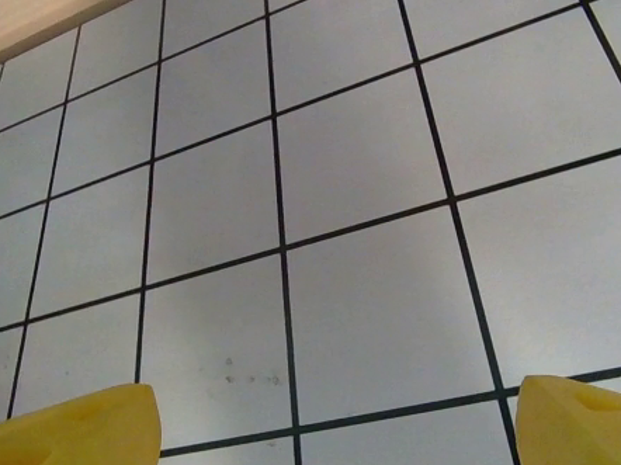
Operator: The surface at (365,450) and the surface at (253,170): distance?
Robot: about 7.2 in
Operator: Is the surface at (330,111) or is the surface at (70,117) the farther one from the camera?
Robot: the surface at (70,117)
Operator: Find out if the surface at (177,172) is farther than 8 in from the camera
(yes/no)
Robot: yes
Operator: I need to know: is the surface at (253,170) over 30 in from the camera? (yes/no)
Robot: no
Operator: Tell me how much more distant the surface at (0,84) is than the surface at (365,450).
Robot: about 11.2 in
